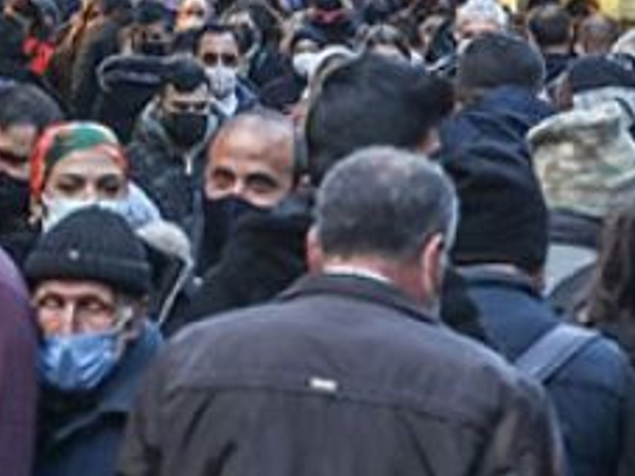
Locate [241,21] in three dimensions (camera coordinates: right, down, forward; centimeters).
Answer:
(-37, -107, 1788)

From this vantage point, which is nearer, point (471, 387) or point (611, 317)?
point (471, 387)

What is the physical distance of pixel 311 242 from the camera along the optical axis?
662cm

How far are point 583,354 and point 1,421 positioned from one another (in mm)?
1145

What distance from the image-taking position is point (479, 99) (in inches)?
454

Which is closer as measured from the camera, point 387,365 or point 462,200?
point 387,365

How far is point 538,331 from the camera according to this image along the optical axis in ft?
23.9

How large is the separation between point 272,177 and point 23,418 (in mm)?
2419

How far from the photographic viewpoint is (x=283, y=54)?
18790 millimetres

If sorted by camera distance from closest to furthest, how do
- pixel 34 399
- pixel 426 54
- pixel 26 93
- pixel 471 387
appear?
pixel 471 387
pixel 34 399
pixel 26 93
pixel 426 54

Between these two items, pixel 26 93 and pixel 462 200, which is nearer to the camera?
pixel 462 200

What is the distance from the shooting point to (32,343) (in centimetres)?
688

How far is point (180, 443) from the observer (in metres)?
5.75

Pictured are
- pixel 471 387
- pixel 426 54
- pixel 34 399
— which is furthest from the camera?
pixel 426 54

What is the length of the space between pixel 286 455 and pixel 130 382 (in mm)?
1350

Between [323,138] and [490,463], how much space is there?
9.69ft

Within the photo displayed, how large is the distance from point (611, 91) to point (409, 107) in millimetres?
3687

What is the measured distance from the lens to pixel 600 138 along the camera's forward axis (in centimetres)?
900

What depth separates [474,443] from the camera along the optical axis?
563 centimetres

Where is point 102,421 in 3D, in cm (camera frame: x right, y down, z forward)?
(-41, 35, 689)

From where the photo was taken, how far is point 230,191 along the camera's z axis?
9.21m

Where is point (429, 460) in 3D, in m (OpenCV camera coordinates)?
(0.17, 0.35, 5.62)

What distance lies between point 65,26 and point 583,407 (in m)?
17.2
